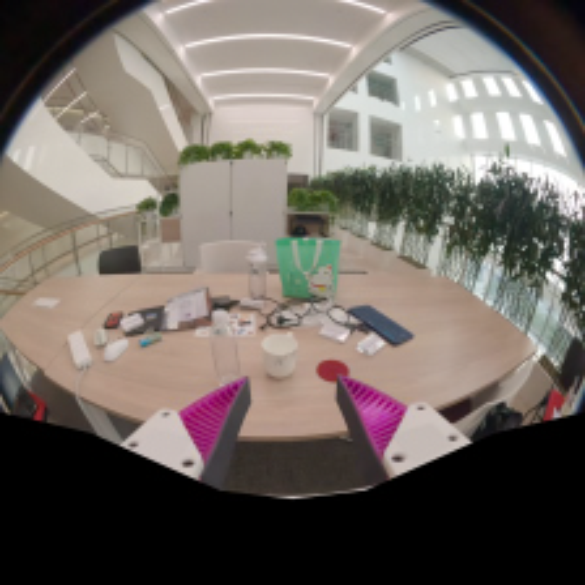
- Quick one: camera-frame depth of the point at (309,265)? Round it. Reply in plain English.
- Roughly 1.0 metres from the viewpoint.
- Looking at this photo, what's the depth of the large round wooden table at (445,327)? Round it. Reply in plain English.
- About 0.8 metres from the camera.
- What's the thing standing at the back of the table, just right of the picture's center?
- It's a green bag with light-colored handles.
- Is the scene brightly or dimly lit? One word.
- Brightly
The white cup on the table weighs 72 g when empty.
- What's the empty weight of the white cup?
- The white cup weighs 72 g when empty.
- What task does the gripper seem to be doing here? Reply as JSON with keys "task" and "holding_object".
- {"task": "approaching items on a table, possibly to pick up or move the cup", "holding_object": false}
